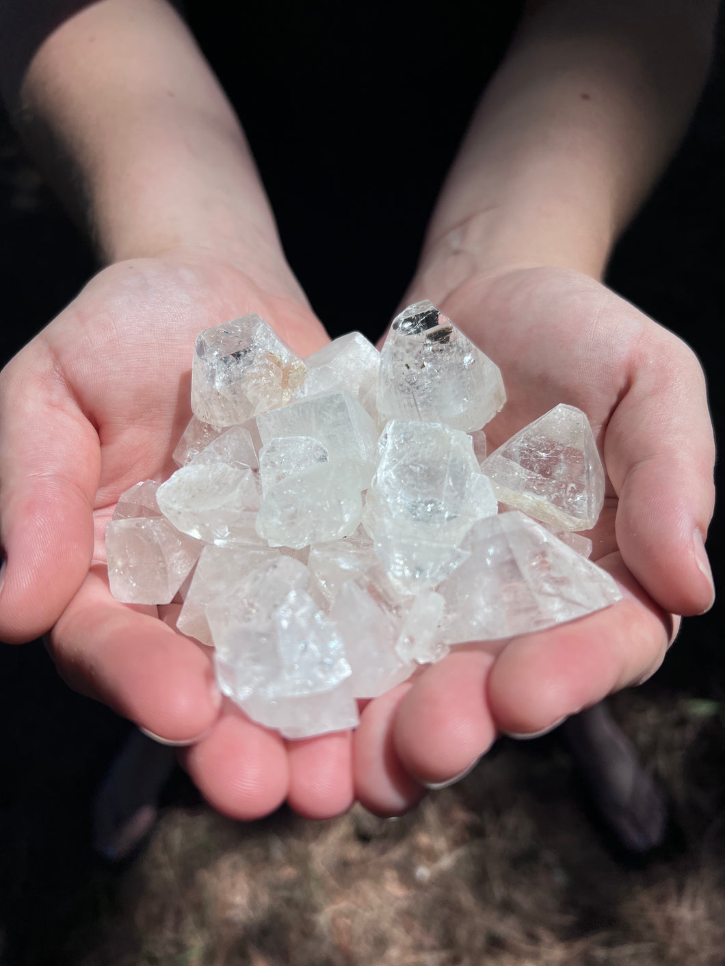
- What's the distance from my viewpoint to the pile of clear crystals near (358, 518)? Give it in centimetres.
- The z-distance from the camera to the pile of clear crystals near (358, 518) is 27.1 cm.
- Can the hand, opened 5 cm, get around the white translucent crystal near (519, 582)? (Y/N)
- Y
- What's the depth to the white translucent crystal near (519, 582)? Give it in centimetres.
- In camera coordinates, the white translucent crystal near (519, 582) has a depth of 24.5 cm.
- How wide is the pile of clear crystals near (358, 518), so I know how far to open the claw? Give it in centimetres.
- The pile of clear crystals near (358, 518) is approximately 12.4 cm in width.
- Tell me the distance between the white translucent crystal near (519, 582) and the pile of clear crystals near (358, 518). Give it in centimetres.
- The pile of clear crystals near (358, 518) lies at a distance from the white translucent crystal near (519, 582) of about 4.8 cm.
